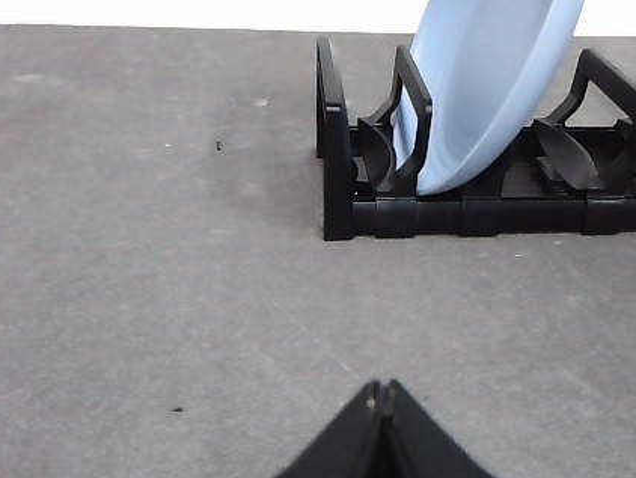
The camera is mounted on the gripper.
### Is the table seen at (x=116, y=281) set back farther from the camera than the surface at (x=335, y=441)?
Yes.

### I want to know how far the surface at (x=558, y=189) is from the camera. (Unit: meters)
0.419 metres.

### How far away from the viewer does the surface at (x=216, y=254) sit (meters)?
0.370 metres.

### What's the 3D distance the surface at (x=8, y=349) to the surface at (x=216, y=254) (meters)?
0.108 metres.

